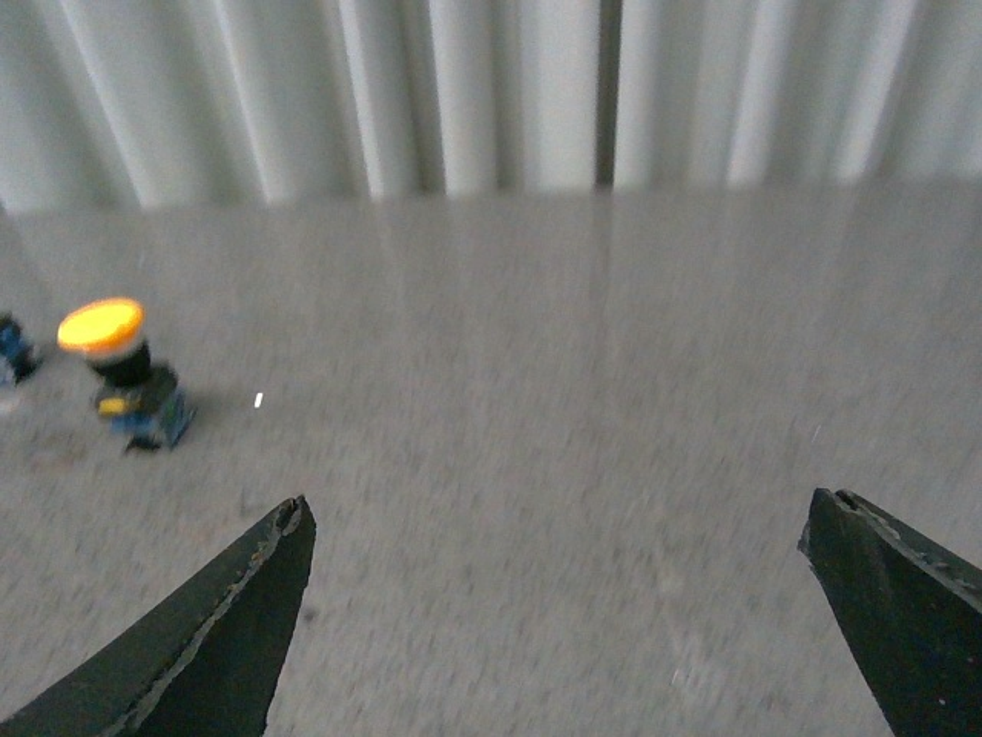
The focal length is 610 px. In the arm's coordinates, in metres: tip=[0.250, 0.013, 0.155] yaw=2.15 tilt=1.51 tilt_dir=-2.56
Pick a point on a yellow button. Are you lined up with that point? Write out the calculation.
Yellow button: pixel (103, 324)
Where the gripper would land if lowered straight down: below the picture
Error right in the picture ≈ -0.199 m
Error up in the picture ≈ 0.183 m
Picture right, in the arm's axes = (cos(yaw), sin(yaw)) = (cos(2.15), sin(2.15)) = (-0.547, 0.837)
Picture up, in the arm's axes = (-sin(yaw), cos(yaw)) = (-0.837, -0.547)
Move = error right * picture right + error up * picture up = -0.199 * (-0.547, 0.837) + 0.183 * (-0.837, -0.547) = (-0.044, -0.267) m
Target = tip + move = (0.250, 0.013) + (-0.044, -0.267) = (0.206, -0.254) m
Length of the move = sqrt((-0.044)^2 + (-0.267)^2) = 0.271 m
Lined up (within 0.02 m)? 0.271 >= 0.02, so no
